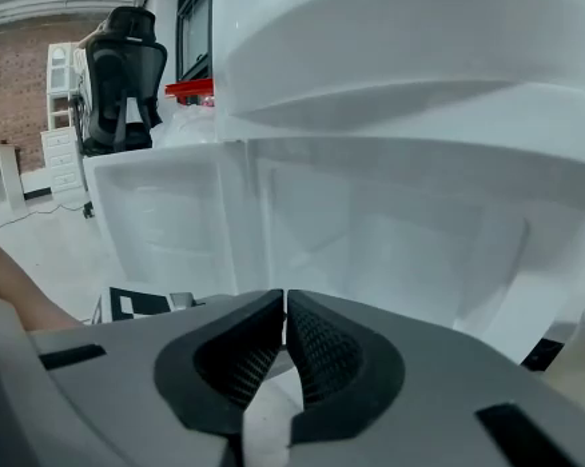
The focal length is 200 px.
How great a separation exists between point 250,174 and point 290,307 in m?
0.168

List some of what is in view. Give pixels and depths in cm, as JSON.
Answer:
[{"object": "office chair", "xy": [124, 74], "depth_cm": 71.3}]

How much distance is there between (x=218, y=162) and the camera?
217 mm

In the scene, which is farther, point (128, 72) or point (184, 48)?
point (184, 48)

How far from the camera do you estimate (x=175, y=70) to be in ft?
4.854

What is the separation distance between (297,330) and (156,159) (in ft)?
0.865

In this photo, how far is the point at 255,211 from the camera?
24.6 centimetres

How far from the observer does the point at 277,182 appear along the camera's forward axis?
21.8 cm

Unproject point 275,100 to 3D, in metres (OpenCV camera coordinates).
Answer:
(-0.010, -0.082, 0.108)

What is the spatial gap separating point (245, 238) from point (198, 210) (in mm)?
77

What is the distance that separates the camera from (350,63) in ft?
0.212

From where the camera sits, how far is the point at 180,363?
1.98 inches

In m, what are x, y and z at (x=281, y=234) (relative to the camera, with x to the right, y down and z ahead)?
(-0.015, 0.001, 0.259)

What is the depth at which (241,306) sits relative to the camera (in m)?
0.092

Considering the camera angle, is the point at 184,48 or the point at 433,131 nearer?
the point at 433,131

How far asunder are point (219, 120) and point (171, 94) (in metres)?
0.155

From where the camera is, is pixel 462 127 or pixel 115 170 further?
pixel 115 170

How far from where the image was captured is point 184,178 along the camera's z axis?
0.238m
